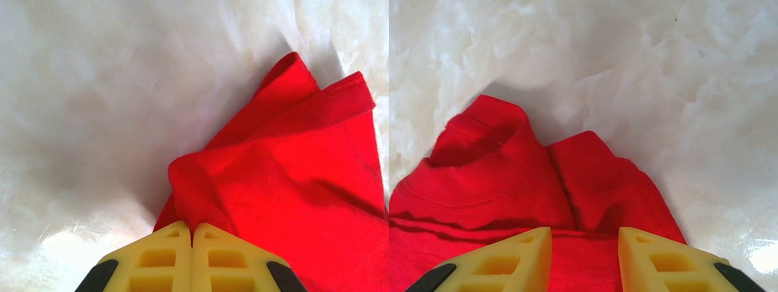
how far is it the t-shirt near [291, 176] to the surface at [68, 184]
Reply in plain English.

They're about 0.121 m apart.

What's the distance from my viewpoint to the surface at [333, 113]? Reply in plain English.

I'd say 0.143 m.

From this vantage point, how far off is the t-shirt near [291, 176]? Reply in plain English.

0.145 m or so.

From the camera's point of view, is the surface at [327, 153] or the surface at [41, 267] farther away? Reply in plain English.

The surface at [327, 153] is the farther one.

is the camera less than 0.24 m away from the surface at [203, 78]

Yes.

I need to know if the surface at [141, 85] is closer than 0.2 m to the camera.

Yes.

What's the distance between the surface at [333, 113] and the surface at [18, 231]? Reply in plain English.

Looks like 0.170 m.

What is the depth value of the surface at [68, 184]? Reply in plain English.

I'd say 0.095 m.

